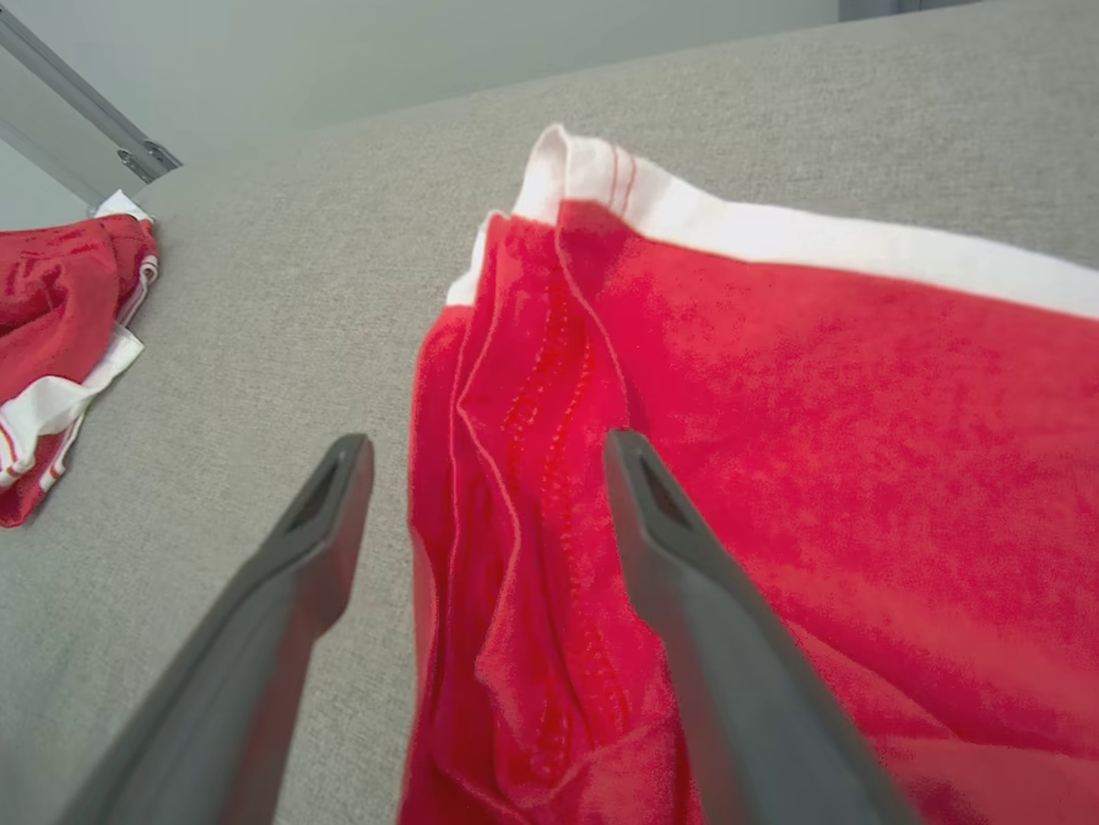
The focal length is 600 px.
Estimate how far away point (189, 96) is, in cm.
78.9
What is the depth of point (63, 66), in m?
0.809
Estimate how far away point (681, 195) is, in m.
0.213
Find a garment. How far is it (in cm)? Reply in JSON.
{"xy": [10, 305], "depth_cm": 33.9}
